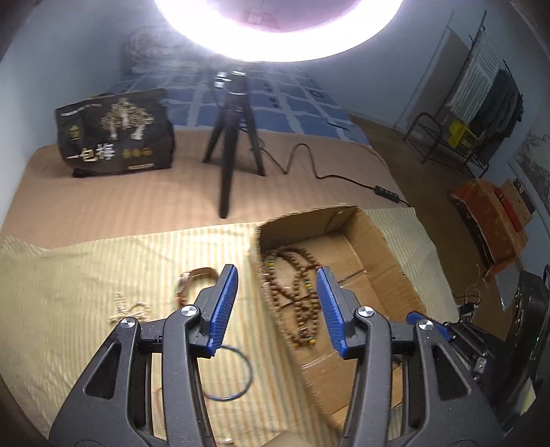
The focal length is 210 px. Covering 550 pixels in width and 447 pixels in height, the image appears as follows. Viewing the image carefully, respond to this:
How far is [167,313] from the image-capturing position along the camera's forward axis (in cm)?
20.0

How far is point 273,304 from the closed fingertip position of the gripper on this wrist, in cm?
6.5

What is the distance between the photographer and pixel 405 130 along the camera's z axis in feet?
5.585

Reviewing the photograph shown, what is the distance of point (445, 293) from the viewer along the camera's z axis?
30.3cm

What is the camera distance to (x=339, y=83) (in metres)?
1.327

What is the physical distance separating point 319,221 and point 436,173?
174.7cm

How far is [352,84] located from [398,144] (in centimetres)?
61.7

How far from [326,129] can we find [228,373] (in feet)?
2.013

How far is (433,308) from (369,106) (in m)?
1.742

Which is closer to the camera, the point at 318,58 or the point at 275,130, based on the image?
the point at 318,58

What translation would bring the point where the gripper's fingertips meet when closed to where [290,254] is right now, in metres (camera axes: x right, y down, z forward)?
(0.019, 0.013, 0.139)

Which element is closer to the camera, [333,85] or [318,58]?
[318,58]

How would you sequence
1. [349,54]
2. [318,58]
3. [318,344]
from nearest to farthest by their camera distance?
[318,58] < [318,344] < [349,54]

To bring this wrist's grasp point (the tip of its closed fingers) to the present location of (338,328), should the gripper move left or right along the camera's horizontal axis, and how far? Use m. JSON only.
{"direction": "right", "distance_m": 0.023}

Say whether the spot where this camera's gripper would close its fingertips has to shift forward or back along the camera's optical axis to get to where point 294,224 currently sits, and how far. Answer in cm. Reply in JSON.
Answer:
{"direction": "forward", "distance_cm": 12.8}

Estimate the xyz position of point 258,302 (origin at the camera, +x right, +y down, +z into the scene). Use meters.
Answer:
(-0.020, 0.100, 0.235)

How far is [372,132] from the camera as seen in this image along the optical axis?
4.758 ft

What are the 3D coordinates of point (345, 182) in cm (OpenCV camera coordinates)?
(14.3, -7.2, 41.7)

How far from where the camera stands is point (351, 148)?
515mm

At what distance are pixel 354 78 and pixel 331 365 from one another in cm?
173.9

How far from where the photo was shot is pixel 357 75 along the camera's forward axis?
127.4cm

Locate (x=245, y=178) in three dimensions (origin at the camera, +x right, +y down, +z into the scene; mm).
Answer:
(-52, -65, 359)

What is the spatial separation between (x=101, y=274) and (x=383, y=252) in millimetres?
376

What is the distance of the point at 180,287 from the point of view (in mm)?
205

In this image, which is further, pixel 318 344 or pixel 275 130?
pixel 275 130

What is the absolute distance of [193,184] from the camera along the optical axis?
0.325 meters

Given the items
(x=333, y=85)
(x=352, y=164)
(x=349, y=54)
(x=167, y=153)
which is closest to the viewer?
(x=167, y=153)
